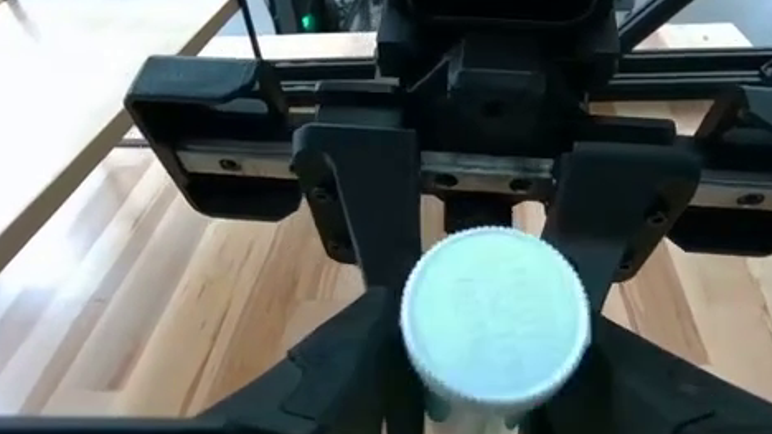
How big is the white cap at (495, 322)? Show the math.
True size ≈ 2.7 cm
Edge pixels: (401, 322), (589, 322)
Size in pixels = 589 - 401 = 188 px
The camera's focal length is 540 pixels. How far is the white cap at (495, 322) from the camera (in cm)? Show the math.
Distance = focal length · true size / size in pixels = 540 · 2.7 / 188 = 7.8 cm
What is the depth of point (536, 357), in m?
0.07
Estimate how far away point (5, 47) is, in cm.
35.6
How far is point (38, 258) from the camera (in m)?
0.41
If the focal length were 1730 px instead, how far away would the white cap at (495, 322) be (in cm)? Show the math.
Distance = focal length · true size / size in pixels = 1730 · 2.7 / 188 = 24.8 cm
